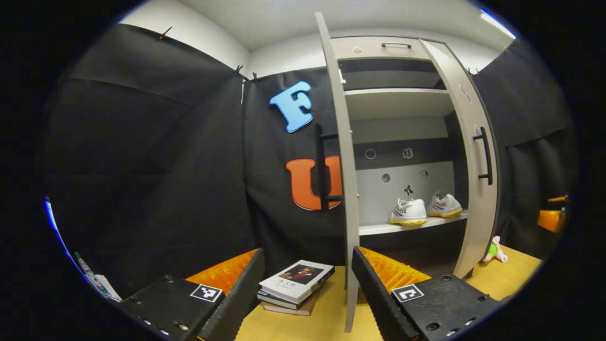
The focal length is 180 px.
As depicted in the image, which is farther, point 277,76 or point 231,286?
point 277,76

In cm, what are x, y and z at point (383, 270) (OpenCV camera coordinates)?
(5.4, 7.8, 9.5)

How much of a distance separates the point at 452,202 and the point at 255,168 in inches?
36.27

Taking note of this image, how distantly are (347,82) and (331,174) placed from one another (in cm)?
52.4

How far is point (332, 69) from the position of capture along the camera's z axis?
0.757ft

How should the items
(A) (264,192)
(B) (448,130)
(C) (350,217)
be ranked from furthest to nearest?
(A) (264,192) → (B) (448,130) → (C) (350,217)

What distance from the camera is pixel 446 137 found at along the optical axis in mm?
597

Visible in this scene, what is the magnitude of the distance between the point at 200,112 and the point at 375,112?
0.784 m

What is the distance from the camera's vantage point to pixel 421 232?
593 millimetres

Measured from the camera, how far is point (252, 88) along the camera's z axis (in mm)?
1064

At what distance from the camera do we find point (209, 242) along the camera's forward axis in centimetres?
66.9

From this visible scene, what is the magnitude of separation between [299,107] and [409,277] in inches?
42.42

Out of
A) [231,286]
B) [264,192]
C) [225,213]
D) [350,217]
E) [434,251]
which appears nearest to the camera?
[231,286]

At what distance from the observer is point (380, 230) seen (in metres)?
0.418

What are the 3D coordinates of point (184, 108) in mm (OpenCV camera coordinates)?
(-535, -311, 621)

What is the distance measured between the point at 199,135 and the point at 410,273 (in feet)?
2.862

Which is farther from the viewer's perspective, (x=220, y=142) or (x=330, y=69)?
(x=220, y=142)

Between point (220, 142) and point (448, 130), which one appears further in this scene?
point (220, 142)

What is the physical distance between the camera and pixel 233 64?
4.295ft

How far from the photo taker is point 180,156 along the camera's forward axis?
61.4cm

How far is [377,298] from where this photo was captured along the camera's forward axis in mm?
69

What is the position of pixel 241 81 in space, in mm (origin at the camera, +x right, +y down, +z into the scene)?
(-424, -683, 1013)

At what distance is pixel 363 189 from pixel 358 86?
1.678 feet
